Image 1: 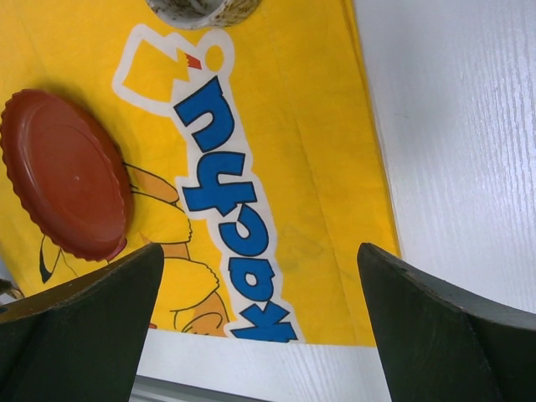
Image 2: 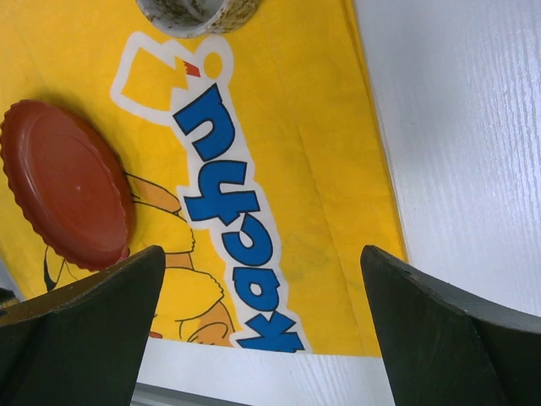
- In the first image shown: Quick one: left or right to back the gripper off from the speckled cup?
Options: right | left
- right
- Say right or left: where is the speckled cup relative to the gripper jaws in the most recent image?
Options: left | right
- left
